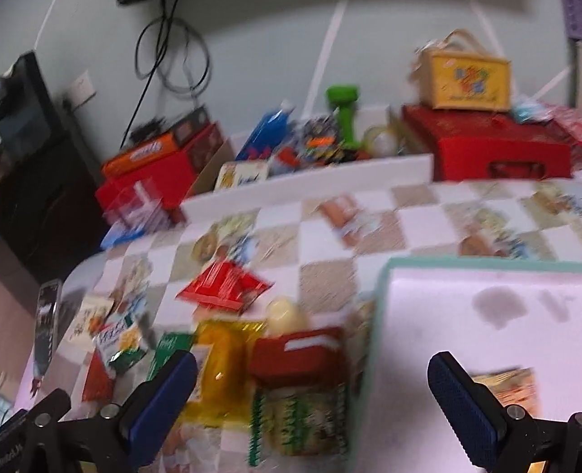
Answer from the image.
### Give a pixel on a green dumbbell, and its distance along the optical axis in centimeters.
x=346, y=110, 58.4 centimetres

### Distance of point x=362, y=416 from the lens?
Looks like 15.9 centimetres.

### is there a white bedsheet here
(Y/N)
N

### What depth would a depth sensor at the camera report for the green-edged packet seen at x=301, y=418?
Roughly 16.6 centimetres.

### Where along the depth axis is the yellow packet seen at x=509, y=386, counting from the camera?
11.9 centimetres.

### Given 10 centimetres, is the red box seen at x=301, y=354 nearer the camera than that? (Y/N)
N

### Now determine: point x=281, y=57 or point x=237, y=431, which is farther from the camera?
I think point x=281, y=57.

